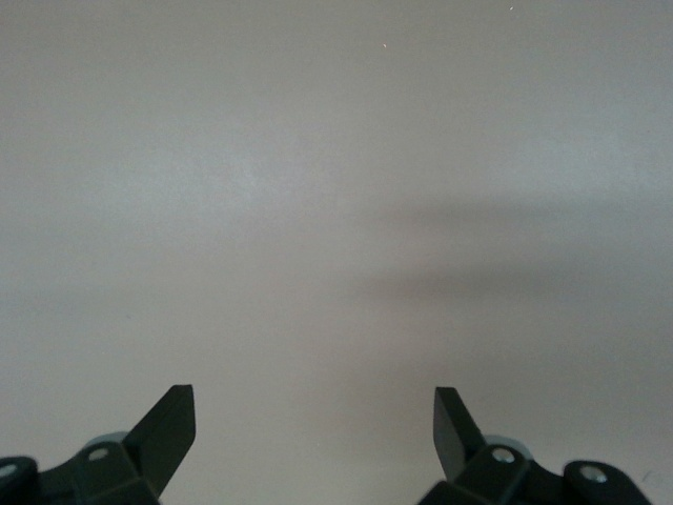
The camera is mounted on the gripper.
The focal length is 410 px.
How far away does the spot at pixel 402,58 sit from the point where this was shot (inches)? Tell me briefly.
The depth of the spot at pixel 402,58 is 19.3 inches.
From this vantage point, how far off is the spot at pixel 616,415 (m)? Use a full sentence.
Seen from the camera, the spot at pixel 616,415 lies at a depth of 0.548 meters.
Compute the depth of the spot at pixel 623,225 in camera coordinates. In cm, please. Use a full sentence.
The spot at pixel 623,225 lies at roughly 50.6 centimeters from the camera.
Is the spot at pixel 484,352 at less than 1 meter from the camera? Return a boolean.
True
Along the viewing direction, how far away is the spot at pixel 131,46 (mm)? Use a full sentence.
From the lens, the spot at pixel 131,46 is about 504 millimeters away.
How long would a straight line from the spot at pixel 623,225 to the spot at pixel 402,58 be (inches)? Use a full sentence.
A string stretched from the spot at pixel 623,225 to the spot at pixel 402,58 would measure 13.5 inches.
